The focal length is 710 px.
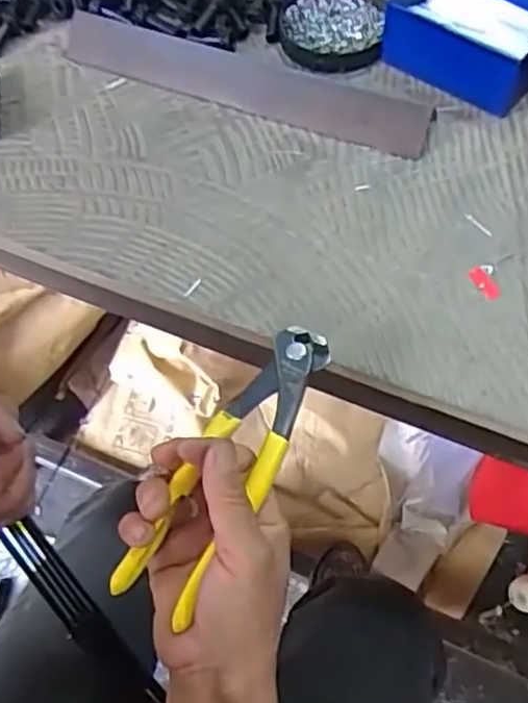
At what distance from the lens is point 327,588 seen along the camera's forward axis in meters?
0.550

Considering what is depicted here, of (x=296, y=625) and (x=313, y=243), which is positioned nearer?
(x=313, y=243)

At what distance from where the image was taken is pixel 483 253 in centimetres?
45.4

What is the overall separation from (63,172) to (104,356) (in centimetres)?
79.6

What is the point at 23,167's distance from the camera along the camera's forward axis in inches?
20.50

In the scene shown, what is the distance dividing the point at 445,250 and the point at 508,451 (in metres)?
0.133

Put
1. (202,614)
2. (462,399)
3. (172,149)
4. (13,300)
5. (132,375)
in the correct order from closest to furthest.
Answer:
1. (202,614)
2. (462,399)
3. (172,149)
4. (13,300)
5. (132,375)

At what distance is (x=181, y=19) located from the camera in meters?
0.588

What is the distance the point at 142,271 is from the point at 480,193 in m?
0.230

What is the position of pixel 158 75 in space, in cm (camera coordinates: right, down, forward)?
(-8.0, -21.0, 55.7)

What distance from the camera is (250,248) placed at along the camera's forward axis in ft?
1.535

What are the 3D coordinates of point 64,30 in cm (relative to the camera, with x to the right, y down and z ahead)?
(-16.2, -25.9, 59.5)

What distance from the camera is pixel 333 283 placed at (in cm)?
45.0

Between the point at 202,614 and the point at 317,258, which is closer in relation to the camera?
the point at 202,614

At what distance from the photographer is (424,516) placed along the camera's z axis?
1081 mm

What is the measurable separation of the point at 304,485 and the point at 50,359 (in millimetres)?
455

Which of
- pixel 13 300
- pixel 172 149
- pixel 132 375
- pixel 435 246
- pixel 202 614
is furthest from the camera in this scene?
pixel 132 375

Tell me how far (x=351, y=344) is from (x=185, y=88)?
25.7cm

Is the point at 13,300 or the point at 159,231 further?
the point at 13,300

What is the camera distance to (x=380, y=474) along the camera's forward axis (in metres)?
1.161

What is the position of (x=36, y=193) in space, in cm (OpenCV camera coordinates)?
(-16.0, -11.1, 50.7)

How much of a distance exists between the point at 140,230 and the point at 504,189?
0.812 ft

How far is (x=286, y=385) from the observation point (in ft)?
1.209
